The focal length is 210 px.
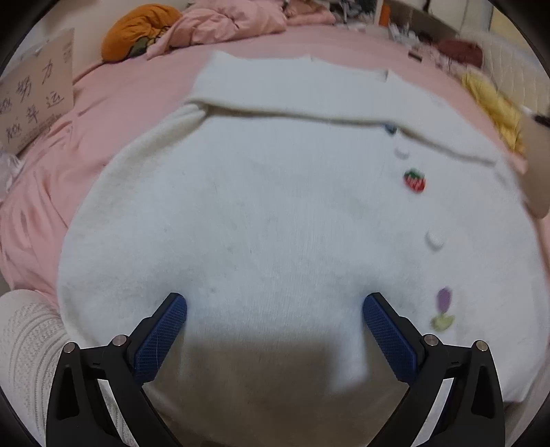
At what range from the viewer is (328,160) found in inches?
5.91

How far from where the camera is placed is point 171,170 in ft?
0.458

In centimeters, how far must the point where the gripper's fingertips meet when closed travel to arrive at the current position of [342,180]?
8.7

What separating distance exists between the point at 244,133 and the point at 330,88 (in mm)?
149

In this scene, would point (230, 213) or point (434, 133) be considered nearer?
point (230, 213)

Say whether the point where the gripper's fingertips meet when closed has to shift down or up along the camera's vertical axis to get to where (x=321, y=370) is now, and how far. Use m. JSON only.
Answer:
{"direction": "down", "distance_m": 0.033}

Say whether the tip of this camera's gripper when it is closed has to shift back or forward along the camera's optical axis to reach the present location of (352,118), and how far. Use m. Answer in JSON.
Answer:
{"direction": "forward", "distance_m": 0.052}

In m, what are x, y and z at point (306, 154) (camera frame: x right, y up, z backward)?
(0.024, 0.060, -0.152)

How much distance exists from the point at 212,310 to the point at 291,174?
100mm

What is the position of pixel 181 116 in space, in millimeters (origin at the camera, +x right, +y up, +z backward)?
(-86, 110, -161)

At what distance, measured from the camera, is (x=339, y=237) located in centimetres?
12.0

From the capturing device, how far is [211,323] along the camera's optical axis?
3.88 inches

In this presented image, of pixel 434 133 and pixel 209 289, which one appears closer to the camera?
pixel 209 289

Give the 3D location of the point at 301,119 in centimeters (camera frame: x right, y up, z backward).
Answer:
(2.5, 10.7, -17.7)

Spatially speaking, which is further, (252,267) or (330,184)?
(330,184)

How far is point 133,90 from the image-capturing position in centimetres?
25.0

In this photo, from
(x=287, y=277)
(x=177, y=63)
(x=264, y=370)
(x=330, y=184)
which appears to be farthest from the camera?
(x=177, y=63)

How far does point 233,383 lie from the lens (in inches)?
3.36

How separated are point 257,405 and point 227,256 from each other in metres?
0.082

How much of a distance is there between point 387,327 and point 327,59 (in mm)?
476

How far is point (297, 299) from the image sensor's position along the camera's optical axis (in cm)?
10.5

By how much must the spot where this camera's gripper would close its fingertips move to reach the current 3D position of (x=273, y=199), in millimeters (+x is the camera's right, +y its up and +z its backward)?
(0, 56, -1)

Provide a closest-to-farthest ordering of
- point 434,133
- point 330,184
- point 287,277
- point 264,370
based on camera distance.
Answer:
point 264,370 → point 287,277 → point 330,184 → point 434,133

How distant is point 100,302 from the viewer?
0.286 ft

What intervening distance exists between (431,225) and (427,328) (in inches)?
2.79

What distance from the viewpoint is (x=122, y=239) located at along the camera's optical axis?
0.348 feet

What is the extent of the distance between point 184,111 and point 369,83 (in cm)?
27.9
